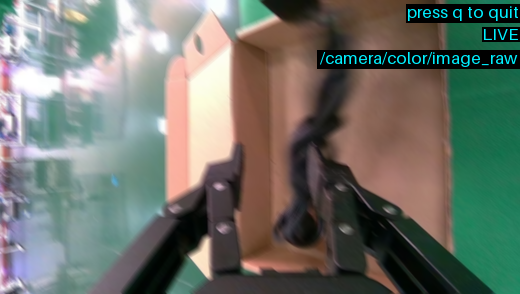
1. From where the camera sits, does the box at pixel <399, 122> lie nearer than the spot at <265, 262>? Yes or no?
Yes
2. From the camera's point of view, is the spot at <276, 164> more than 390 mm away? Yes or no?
No
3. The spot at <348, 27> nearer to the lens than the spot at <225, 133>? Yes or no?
Yes
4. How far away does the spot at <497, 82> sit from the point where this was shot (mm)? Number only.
182
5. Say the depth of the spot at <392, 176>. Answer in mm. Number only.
224
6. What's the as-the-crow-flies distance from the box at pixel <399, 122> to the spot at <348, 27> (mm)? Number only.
100
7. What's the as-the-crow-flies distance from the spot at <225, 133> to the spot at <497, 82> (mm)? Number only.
234
